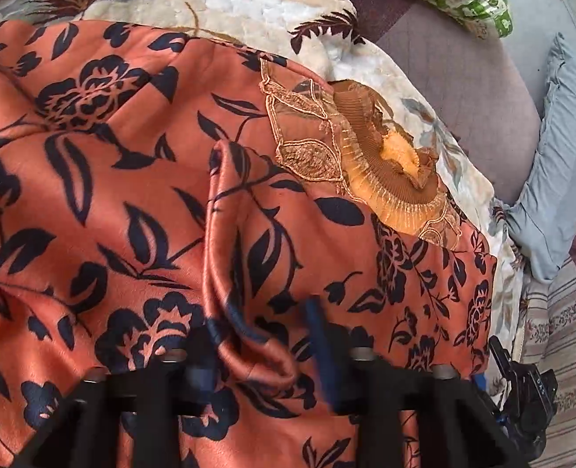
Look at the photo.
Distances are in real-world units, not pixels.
distance the spot at pixel column 274, row 150 to the spot at pixel column 449, row 154 - 13.1 inches
distance the spot at pixel column 281, row 180 to the spot at pixel column 441, row 334 - 8.6 inches
distance the spot at pixel column 185, row 365 to the spot at pixel column 165, row 79 - 5.8 inches
distance from camera to the spot at pixel column 165, row 79 - 5.1 inches
